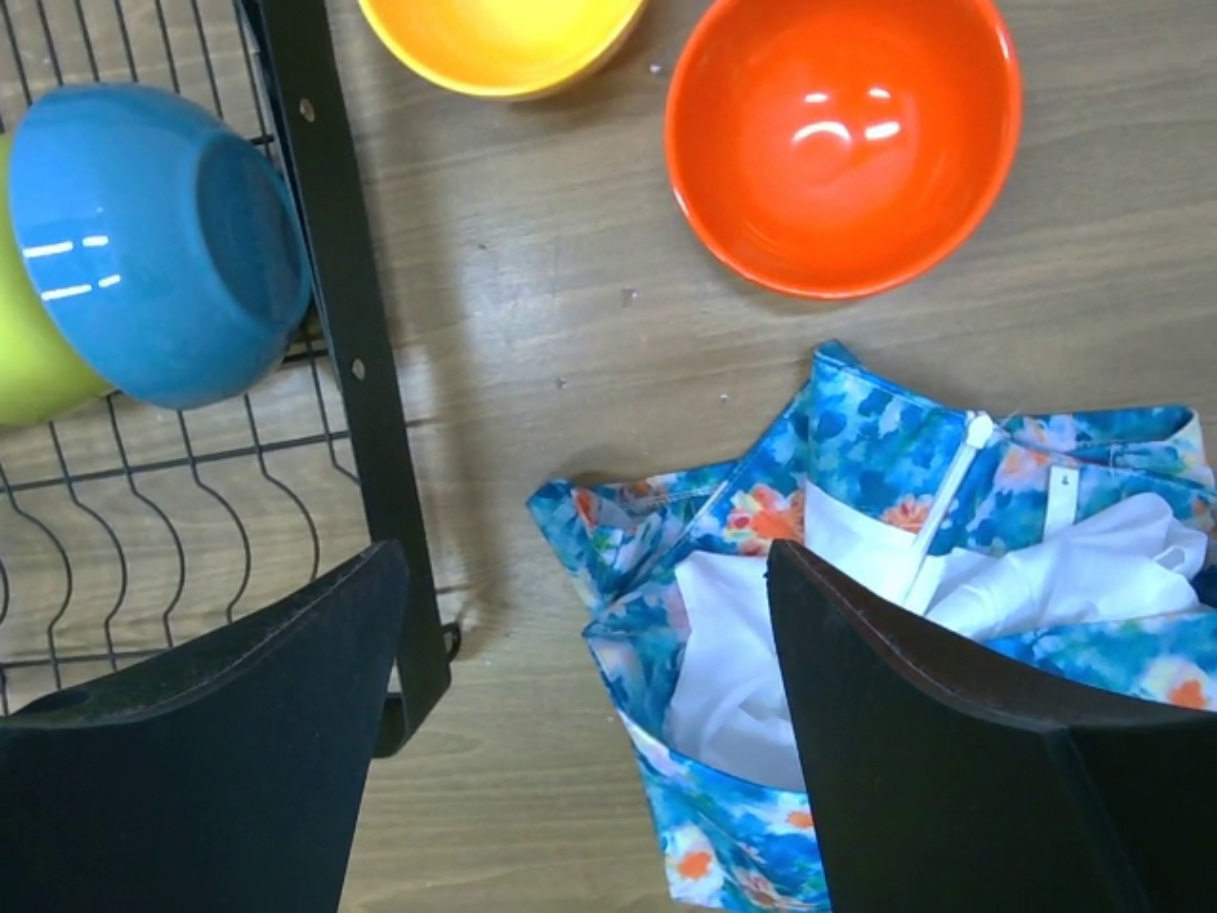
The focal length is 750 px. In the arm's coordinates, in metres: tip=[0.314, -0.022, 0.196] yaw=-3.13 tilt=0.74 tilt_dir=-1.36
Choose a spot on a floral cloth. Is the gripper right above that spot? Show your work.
Floral cloth: pixel (856, 436)
Spot straight below the gripper: (673, 443)
Gap right in the picture ~ 0.070 m
Gap up in the picture ~ 0.009 m
Picture right, in the arm's axes = (cos(yaw), sin(yaw)) = (cos(-3.13), sin(-3.13)) = (-1.000, -0.012)
Picture up, in the arm's axes = (-sin(yaw), cos(yaw)) = (0.012, -1.000)
Move = gap right * picture right + gap up * picture up = 0.070 * (-1.000, -0.012) + 0.009 * (0.012, -1.000) = (-0.070, -0.010) m
New position = tip + move = (0.314, -0.022) + (-0.070, -0.010) = (0.244, -0.032) m
Distance to move = sqrt((-0.070)**2 + (-0.010)**2) = 0.071 m
Lined up (within 0.02 m)? 0.071 >= 0.02, so no
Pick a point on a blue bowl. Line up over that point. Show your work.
Blue bowl: pixel (154, 223)
Spot straight below the gripper: (673, 443)
Gap right in the picture ~ -0.151 m
Gap up in the picture ~ 0.082 m
Picture right, in the arm's axes = (cos(yaw), sin(yaw)) = (cos(-3.13), sin(-3.13)) = (-1.000, -0.012)
Picture up, in the arm's axes = (-sin(yaw), cos(yaw)) = (0.012, -1.000)
Move = gap right * picture right + gap up * picture up = -0.151 * (-1.000, -0.012) + 0.082 * (0.012, -1.000) = (0.152, -0.080) m
New position = tip + move = (0.314, -0.022) + (0.152, -0.080) = (0.466, -0.102) m
Distance to move = sqrt(0.152**2 + (-0.080)**2) = 0.172 m
Lined up before moving (within 0.02 m)? 0.172 >= 0.02, so no
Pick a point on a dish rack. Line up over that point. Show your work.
Dish rack: pixel (154, 524)
Spot straight below the gripper: (673, 443)
Gap right in the picture ~ -0.262 m
Gap up in the picture ~ -0.044 m
Picture right, in the arm's axes = (cos(yaw), sin(yaw)) = (cos(-3.13), sin(-3.13)) = (-1.000, -0.012)
Picture up, in the arm's axes = (-sin(yaw), cos(yaw)) = (0.012, -1.000)
Move = gap right * picture right + gap up * picture up = -0.262 * (-1.000, -0.012) + (-0.044) * (0.012, -1.000) = (0.261, 0.047) m
New position = tip + move = (0.314, -0.022) + (0.261, 0.047) = (0.575, 0.025) m
Distance to move = sqrt(0.261**2 + 0.047**2) = 0.265 m
Lined up before moving (within 0.02 m)? 0.265 >= 0.02, so no
